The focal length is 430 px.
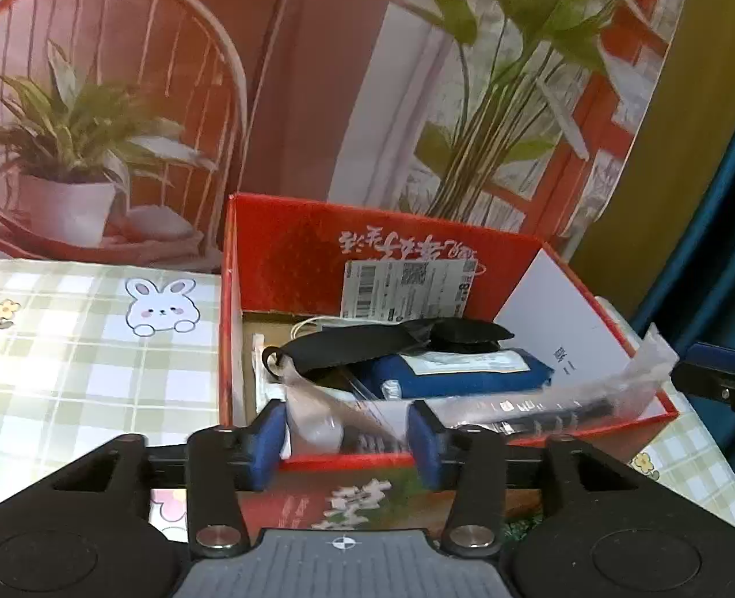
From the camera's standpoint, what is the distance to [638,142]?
551 millimetres

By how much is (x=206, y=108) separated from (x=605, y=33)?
19.67 inches

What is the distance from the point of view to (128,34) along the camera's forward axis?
0.327 m

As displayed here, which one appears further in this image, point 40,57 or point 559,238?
point 559,238

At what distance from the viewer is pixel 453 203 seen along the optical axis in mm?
580

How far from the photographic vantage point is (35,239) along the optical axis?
1.431ft

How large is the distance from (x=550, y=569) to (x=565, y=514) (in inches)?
0.52

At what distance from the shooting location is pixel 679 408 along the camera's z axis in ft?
1.549

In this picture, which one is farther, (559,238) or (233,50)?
(559,238)

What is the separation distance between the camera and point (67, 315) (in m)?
0.332

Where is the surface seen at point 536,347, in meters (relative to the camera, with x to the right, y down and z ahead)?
(0.161, 0.045, 0.386)

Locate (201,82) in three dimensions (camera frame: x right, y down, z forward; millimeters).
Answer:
(-170, -227, 383)

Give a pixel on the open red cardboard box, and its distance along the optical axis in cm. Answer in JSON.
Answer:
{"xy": [468, 241], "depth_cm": 39.4}

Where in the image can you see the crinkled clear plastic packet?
[555,400]

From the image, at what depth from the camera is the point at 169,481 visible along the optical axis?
3.40 inches

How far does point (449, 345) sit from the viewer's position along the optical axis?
0.332 metres

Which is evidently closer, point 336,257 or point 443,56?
point 336,257

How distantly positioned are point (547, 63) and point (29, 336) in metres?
0.638

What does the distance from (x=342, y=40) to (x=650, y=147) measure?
518 mm
